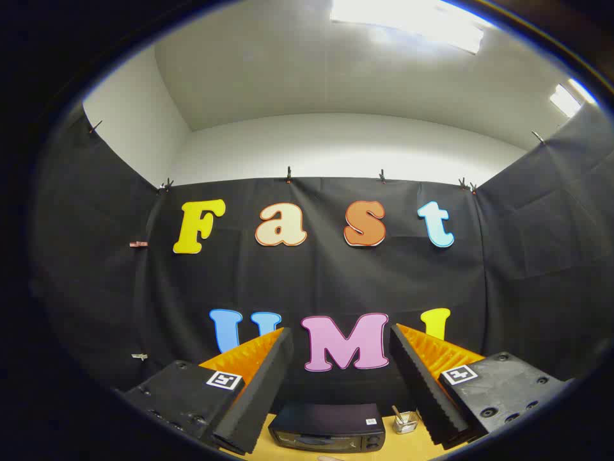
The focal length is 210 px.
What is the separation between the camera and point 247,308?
774mm

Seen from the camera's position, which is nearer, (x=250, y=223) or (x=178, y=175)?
(x=250, y=223)

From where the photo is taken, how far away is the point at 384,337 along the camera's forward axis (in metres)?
0.662

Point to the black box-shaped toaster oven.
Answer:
(327, 428)

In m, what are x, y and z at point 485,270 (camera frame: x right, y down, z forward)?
(0.882, 0.233, 0.722)

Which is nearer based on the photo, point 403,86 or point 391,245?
point 391,245

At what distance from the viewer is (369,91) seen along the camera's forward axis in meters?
1.321

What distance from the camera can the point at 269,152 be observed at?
1.417 m

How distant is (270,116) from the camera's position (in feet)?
5.528

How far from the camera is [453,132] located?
142.9 centimetres

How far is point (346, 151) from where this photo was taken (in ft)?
4.392

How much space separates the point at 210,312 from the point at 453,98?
8.393ft

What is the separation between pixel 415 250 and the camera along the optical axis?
81.3cm

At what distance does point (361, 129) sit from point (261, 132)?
0.848 meters

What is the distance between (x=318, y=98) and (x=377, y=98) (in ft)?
1.719

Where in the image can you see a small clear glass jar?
(405,422)

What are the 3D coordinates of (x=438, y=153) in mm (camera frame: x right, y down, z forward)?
(1012, -724, 1283)

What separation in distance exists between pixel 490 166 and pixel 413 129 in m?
0.836
